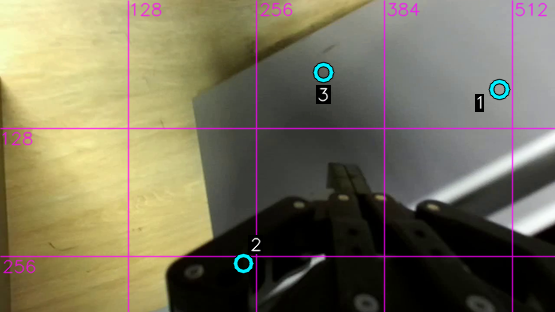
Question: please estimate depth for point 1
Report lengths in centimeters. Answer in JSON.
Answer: {"estimate_cm": 22.0}

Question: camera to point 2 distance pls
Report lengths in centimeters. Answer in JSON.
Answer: {"estimate_cm": 9.0}

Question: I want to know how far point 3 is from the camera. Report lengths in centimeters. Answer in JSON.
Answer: {"estimate_cm": 32.5}

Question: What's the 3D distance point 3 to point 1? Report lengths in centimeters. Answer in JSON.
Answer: {"estimate_cm": 15.5}

